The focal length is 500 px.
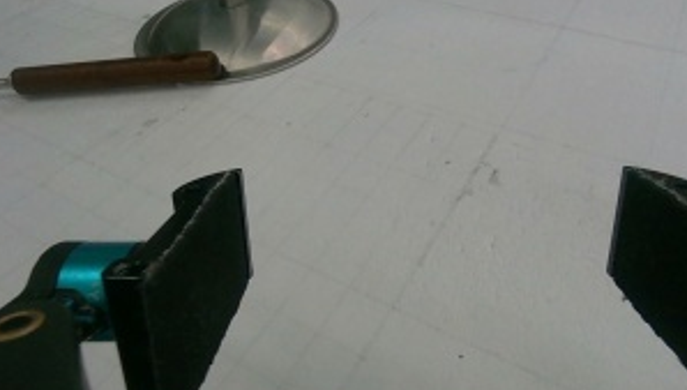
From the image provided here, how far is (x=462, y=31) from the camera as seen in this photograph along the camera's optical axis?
0.345 metres

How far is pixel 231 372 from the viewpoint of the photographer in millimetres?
188

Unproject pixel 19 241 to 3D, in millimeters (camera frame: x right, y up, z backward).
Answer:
(-150, -21, -244)

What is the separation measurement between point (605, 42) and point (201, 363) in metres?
0.336

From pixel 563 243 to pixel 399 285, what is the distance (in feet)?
0.244

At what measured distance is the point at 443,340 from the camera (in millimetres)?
188

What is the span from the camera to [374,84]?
0.309 m

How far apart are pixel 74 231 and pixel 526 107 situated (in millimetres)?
244

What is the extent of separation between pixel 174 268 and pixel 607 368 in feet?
0.536

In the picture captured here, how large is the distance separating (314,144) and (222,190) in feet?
0.604

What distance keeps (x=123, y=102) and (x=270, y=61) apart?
9.5 centimetres

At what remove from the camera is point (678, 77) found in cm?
28.7

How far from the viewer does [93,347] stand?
201 millimetres

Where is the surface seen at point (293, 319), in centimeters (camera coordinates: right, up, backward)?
(-1.9, -4.9, -20.0)

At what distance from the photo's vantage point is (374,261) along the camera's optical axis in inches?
8.48

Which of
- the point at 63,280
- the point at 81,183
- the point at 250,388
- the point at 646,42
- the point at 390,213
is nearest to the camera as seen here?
the point at 63,280

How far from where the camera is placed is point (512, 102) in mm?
283

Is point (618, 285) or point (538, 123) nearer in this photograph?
point (618, 285)

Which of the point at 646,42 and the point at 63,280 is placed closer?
the point at 63,280

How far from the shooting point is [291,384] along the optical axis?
0.182 metres

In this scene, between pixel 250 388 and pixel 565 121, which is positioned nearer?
pixel 250 388

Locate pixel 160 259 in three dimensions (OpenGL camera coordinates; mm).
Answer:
(-25, -9, -70)

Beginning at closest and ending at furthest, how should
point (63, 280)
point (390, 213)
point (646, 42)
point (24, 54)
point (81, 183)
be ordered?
point (63, 280), point (390, 213), point (81, 183), point (646, 42), point (24, 54)
